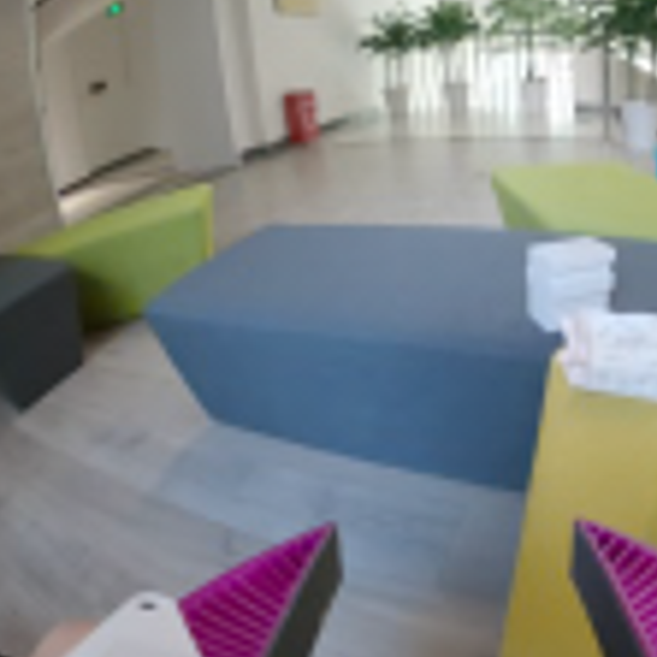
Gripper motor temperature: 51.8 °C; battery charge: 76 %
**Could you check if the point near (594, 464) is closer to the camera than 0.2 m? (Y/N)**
N

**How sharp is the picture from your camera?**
Blurry and low resolution

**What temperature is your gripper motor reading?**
51.8 °C

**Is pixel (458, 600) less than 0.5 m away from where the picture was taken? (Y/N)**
N

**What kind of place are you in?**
I'm in an indoor lobby or lounge area with colourful angular block seating and potted plants.

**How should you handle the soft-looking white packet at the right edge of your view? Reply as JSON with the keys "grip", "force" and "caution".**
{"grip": "close the jaws across its sides", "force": "gentle", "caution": "avoid knocking the white stack beside it"}

